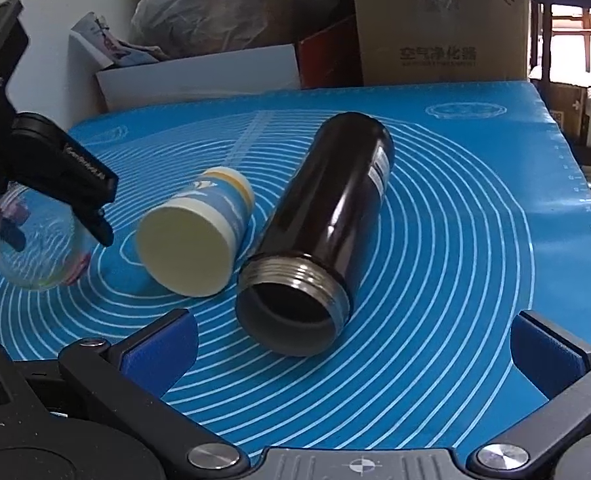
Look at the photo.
what is distance of the point at [352, 79] to the camera

728 millimeters.

I want to know how far the point at [330, 339] is from the flask at [322, 233].

57 millimeters.

So how far away from us is the flask at [322, 233] in this picture?

263 millimeters.

Need depth of the point at [480, 332] from the camera.

258 millimeters.

Let me know the depth of the point at [122, 256].

391 millimeters.

How much more distant than the point at [330, 339] is the point at [403, 102]?

305 millimeters.

Is the point at [157, 367] more than 50 millimeters from where the picture was taken? (yes/no)

Yes.

